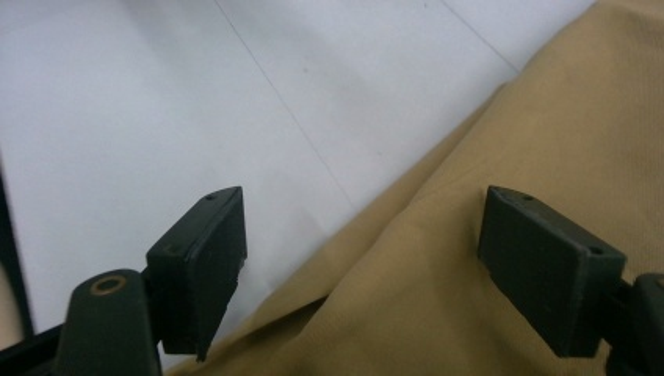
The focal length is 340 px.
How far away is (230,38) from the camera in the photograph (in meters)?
0.16

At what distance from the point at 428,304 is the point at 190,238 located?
59 millimetres

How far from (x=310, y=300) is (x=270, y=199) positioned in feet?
0.15

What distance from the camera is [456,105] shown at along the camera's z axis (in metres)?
0.14

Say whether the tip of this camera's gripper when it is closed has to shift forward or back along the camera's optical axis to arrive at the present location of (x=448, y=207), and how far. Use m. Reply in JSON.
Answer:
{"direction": "back", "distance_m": 0.018}

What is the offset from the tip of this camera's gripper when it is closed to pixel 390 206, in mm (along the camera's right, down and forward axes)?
(12, -2, 6)

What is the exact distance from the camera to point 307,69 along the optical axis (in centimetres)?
15.0

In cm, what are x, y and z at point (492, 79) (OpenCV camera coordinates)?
(7.0, -4.8, 14.7)

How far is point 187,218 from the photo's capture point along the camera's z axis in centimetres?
7.8

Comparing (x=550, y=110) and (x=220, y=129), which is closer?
(x=550, y=110)

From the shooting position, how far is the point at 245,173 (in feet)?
0.43

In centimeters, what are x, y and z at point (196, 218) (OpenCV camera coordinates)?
(-3.1, 0.7, 7.8)

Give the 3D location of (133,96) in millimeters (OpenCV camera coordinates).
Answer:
(-85, -40, 146)

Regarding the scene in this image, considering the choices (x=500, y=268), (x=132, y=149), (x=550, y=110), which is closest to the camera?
(x=500, y=268)

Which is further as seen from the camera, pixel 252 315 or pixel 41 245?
pixel 41 245

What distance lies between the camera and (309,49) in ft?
0.51

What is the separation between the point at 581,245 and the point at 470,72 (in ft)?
0.35

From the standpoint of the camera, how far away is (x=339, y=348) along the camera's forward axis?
0.270 ft

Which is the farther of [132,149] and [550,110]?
[132,149]

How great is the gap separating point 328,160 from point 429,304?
0.220 ft

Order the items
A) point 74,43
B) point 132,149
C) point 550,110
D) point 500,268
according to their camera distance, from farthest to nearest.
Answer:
point 74,43 → point 132,149 → point 550,110 → point 500,268

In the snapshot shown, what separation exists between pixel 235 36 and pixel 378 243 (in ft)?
0.40

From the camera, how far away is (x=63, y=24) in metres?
0.16

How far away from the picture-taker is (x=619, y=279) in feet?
0.20

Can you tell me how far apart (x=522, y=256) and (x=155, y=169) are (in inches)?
4.97

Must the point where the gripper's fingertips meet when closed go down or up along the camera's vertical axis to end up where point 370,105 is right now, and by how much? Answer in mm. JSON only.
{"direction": "up", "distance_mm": 43}

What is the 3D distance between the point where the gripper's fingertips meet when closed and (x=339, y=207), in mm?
14
